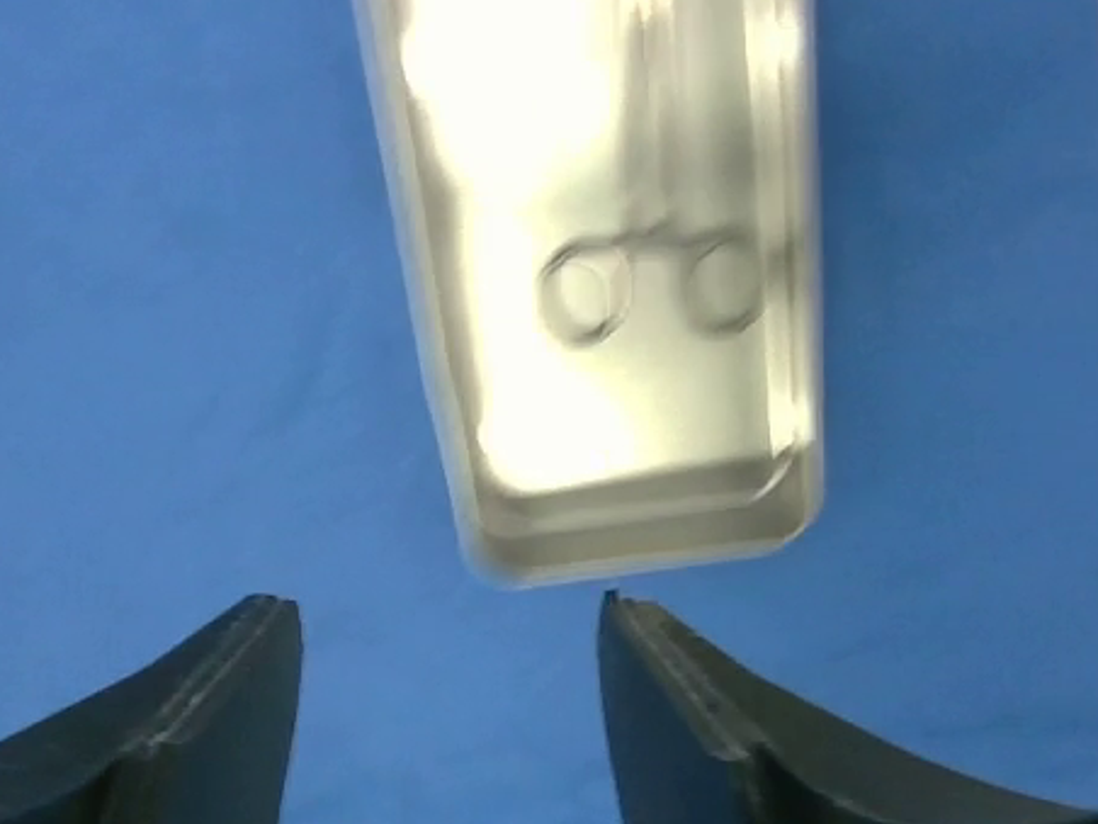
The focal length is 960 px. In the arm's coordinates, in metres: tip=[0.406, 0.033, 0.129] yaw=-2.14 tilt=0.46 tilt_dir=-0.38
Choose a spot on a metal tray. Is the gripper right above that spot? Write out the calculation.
Metal tray: pixel (591, 69)
Going straight down, the gripper lands at: (478, 380)
Error right in the image: about 0.025 m
Error up in the image: about 0.078 m
Image right, in the arm's axes = (cos(yaw), sin(yaw)) = (cos(-2.14), sin(-2.14)) = (-0.539, -0.842)
Image up, in the arm's axes = (-sin(yaw), cos(yaw)) = (0.842, -0.539)
Move = error right * image right + error up * image up = 0.025 * (-0.539, -0.842) + 0.078 * (0.842, -0.539) = (0.052, -0.063) m
Target = tip + move = (0.406, 0.033) + (0.052, -0.063) = (0.458, -0.030) m
Length of the move = sqrt(0.052^2 + (-0.063)^2) = 0.082 m
Lined up (within 0.02 m)? 0.082 >= 0.02, so no
